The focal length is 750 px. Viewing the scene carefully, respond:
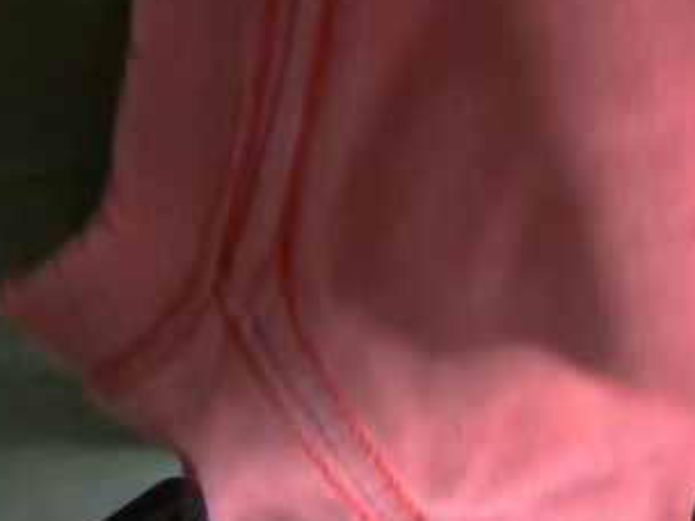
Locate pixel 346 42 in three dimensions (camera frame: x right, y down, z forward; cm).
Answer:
(0.0, -2.8, 9.6)

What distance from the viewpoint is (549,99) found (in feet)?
0.330

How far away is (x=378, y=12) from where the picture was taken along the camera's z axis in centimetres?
9.5

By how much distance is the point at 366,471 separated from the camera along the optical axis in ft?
0.376

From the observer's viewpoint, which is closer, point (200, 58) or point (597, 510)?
point (200, 58)

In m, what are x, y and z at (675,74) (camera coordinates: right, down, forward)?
(0.048, -0.027, 0.103)

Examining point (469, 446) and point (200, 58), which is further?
point (469, 446)

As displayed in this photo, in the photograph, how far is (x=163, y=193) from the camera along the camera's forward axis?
10.0 cm

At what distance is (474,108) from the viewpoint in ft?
0.330

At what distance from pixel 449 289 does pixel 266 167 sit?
0.031 metres

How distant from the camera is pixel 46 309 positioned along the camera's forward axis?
0.104 m

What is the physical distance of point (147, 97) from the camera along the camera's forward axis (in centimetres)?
9.6

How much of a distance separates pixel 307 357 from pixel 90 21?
0.168 ft

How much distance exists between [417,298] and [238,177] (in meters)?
0.030

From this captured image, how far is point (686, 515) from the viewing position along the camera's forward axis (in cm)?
12.6

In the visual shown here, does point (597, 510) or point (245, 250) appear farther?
point (597, 510)

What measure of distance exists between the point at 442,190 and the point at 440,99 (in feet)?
0.041

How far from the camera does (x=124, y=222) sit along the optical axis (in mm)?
100

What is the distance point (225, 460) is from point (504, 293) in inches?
1.87

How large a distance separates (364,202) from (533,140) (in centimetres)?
2.5

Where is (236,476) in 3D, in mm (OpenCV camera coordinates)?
(-16, 32, 113)
